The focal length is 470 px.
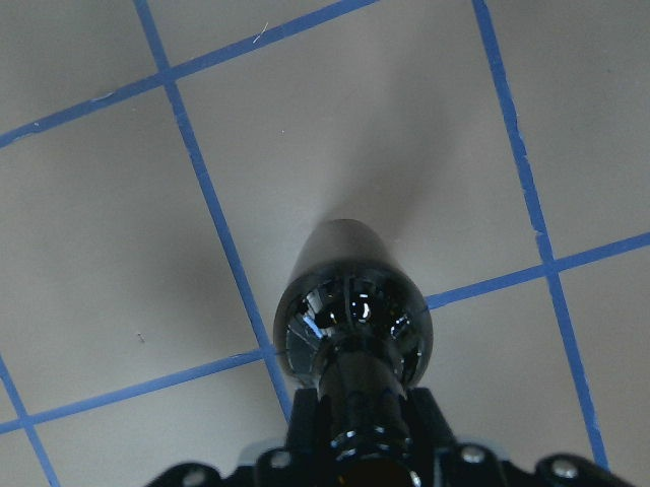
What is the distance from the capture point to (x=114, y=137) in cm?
37.8

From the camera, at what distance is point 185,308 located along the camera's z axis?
15.67 inches

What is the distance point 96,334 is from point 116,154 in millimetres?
157

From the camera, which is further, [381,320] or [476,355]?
[476,355]

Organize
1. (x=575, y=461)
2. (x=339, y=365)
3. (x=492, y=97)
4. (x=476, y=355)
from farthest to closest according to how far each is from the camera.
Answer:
(x=476, y=355) > (x=492, y=97) > (x=339, y=365) > (x=575, y=461)

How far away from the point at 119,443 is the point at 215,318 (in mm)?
155

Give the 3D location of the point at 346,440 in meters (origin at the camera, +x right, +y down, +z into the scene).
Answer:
(0.004, 0.052, 0.122)

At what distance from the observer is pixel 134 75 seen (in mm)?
369

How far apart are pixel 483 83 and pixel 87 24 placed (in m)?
0.31

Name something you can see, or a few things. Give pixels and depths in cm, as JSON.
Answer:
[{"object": "bottle", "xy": [352, 316], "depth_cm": 19.9}]

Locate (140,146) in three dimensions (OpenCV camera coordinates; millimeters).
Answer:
(-153, -76, 378)

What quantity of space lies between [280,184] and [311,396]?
0.801 ft

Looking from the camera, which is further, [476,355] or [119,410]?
[119,410]

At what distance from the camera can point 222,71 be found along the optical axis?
0.36 m

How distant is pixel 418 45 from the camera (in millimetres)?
349

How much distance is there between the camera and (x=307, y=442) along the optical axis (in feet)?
0.40

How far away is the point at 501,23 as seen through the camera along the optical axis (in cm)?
34.2

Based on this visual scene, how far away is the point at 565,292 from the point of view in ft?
1.22
